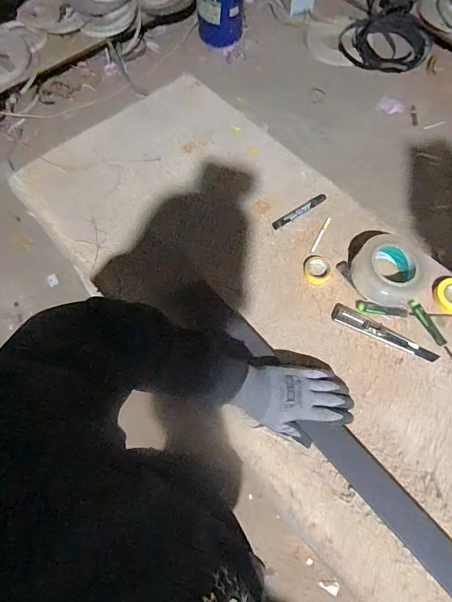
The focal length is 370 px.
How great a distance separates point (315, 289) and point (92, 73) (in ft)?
7.567

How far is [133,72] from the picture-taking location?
2.280m

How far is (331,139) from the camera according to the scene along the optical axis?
1.927 m

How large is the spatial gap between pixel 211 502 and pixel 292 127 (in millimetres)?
2012

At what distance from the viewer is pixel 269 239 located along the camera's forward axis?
0.738 meters

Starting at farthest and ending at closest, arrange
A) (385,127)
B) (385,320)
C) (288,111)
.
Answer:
(288,111)
(385,127)
(385,320)

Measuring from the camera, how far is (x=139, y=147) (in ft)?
2.738

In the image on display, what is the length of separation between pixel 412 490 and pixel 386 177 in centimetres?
158.7

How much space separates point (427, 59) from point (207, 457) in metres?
2.640

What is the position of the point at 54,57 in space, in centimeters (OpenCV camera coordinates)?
(-99.0, -140.2, 213.8)

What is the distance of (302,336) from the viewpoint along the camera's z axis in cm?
65.6

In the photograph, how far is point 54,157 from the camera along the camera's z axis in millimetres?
812

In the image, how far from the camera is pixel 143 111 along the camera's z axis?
0.880 metres

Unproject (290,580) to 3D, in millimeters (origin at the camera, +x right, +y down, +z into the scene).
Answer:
(231, 1000, 1327)

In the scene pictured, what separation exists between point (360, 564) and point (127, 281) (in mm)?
581

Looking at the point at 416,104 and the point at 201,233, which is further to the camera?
the point at 416,104

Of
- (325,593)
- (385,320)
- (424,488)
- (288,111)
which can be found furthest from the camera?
(288,111)

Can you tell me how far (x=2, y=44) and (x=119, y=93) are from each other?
2.073ft

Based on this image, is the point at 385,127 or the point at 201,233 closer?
the point at 201,233

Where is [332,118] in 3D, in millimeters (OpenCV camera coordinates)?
(566, -968, 1963)

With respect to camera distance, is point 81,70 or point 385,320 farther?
point 81,70

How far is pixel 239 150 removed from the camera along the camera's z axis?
83.1 centimetres

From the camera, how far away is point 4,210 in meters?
1.940
